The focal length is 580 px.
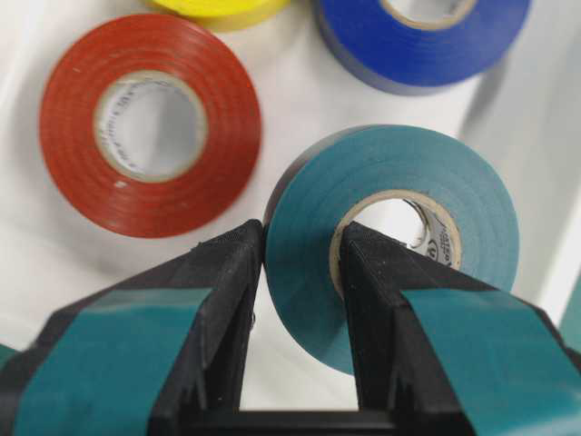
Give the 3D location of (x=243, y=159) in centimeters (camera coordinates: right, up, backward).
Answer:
(-1.2, 1.8, -18.9)

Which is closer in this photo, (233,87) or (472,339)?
(472,339)

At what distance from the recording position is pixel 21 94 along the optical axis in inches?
8.00

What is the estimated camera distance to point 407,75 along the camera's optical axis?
0.632 ft

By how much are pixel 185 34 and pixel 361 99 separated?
6.6cm

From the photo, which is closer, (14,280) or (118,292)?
(118,292)

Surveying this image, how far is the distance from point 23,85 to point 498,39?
0.165m

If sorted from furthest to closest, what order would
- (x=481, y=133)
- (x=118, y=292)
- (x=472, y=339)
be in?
(x=481, y=133) → (x=118, y=292) → (x=472, y=339)

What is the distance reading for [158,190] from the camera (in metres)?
0.188

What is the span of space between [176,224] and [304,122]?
2.34 inches

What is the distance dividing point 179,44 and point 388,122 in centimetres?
7.9

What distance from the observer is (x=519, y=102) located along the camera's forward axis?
211mm

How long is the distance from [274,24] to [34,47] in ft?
0.279

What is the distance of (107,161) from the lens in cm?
18.7

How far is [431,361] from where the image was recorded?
7.1 centimetres

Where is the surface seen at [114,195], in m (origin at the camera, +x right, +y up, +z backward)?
(-0.054, 0.006, -0.187)

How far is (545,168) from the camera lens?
195 millimetres

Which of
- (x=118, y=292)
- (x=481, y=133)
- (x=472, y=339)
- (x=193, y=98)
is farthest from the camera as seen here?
(x=481, y=133)

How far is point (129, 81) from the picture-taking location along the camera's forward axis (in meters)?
0.187

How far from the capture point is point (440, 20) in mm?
193

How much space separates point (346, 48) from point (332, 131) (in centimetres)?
3.1

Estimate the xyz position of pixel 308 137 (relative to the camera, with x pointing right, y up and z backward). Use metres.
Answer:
(0.010, 0.028, -0.209)

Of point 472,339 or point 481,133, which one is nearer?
point 472,339
